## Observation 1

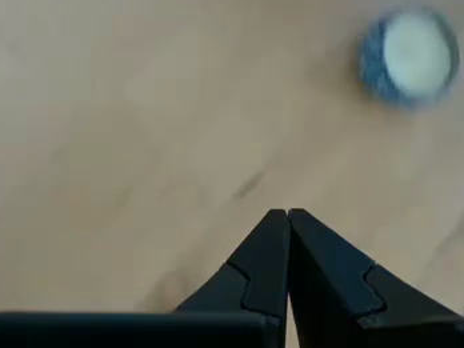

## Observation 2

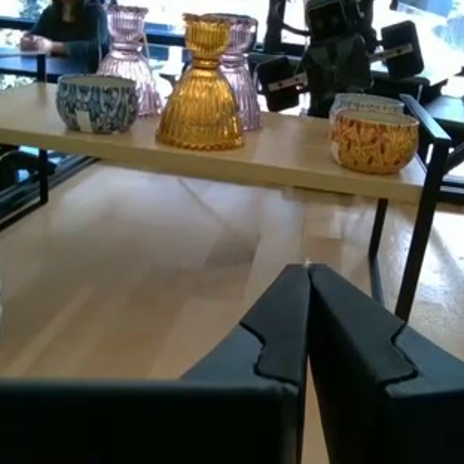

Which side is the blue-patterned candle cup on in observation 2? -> left
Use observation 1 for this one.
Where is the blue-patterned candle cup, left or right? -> right
